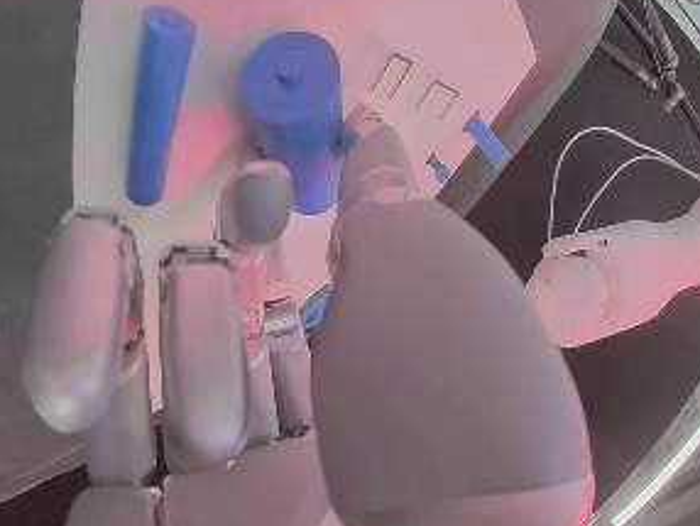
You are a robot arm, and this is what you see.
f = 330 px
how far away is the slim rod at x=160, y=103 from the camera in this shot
About 3.1 inches.
